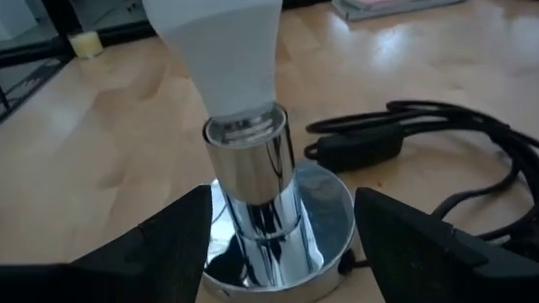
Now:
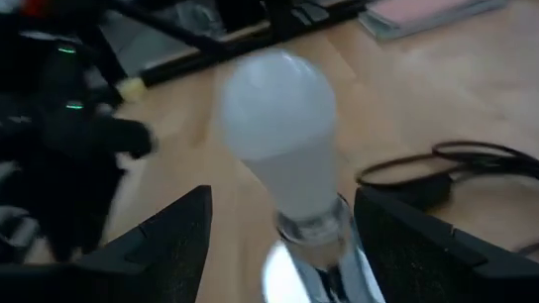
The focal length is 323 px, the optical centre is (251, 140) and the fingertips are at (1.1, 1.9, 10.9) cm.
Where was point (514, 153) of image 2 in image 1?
[468, 112]
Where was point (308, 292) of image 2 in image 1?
[234, 219]
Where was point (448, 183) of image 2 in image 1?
[401, 137]
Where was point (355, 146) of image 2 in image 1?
[311, 103]
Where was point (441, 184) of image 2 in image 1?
[394, 137]
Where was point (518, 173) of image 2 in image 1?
[470, 129]
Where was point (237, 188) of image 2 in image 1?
[179, 135]
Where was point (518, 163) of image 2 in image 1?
[471, 118]
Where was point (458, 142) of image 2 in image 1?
[412, 101]
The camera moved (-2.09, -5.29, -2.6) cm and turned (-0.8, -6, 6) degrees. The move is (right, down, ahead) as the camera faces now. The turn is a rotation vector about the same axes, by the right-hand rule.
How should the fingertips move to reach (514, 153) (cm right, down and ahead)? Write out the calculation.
Match in image 1: (468, 112)
Lens distortion: small
With the camera's turn undone = (468, 112) rotated by (0.8, 6, -6) degrees = (517, 79)
Disparity in y = 79 − 153 = -74 px
Pixels from centre = 79 − 140 = -61 px
Depth = (focal length × move down − pixels from centre × move ahead) ÷ disparity = (323 × (-5.29) − (-61) × (-2.6)) ÷ (-74) = (-1708.67 − 158.6) ÷ (-74) = -1867.27 ÷ (-74) = 25.2 cm
Right of the camera ≈ 20.8 cm
Down from the camera ≈ 1.0 cm
From the fingertips = (right, down, depth) − fingertips = (20.8, 1.0, 25.2) − (1.1, 1.9, 10.9) = (19.7, -0.9, 14.3) cm
If I closed now, would that point be between the fingertips? no
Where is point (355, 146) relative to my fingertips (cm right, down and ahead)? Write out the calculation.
Match in image 1: (311, 103)
Lens distortion: small
With the camera's turn undone = (311, 103) rotated by (0.8, 6, -6) degrees = (342, 89)
Disparity in y = 89 − 146 = -57 px
Pixels from centre = 89 − 140 = -51 px
Depth = (focal length × move down − pixels from centre × move ahead) ÷ disparity = (323 × (-5.29) − (-51) × (-2.6)) ÷ (-57) = (-1708.67 − 132.6) ÷ (-57) = -1841.27 ÷ (-57) = 32.3 cm
Right of the camera = (x − centre x) × depth ÷ focal length = (355 − 251) × 32.3 ÷ 323 = 10.4 cm
Down from the camera = (y − centre y) × depth ÷ focal length = (146 − 140) × 32.3 ÷ 323 = 0.6 cm
From the fingertips = (right, down, depth) − fingertips = (10.4, 0.6, 32.3) − (1.1, 1.9, 10.9) = (9.3, -1.3, 21.4) cm
If I closed now, would that point be between the fingertips? no
